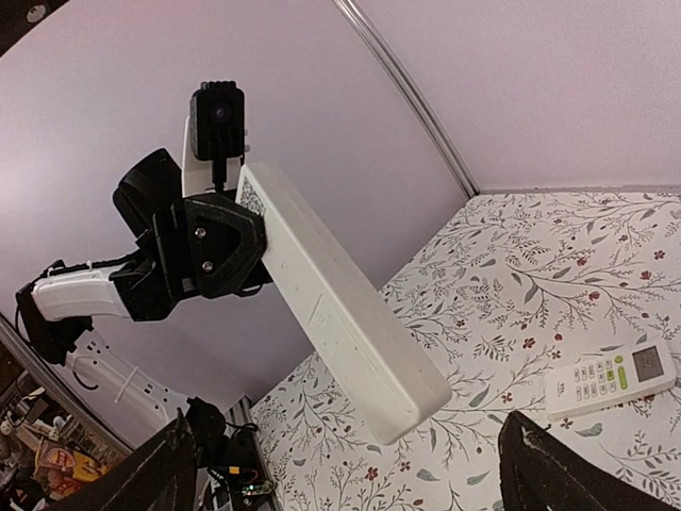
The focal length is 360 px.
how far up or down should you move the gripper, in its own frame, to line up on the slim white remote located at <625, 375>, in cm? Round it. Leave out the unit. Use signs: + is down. +13
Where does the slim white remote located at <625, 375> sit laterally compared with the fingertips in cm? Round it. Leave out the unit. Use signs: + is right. +27
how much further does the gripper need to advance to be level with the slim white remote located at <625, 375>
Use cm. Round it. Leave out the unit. 12
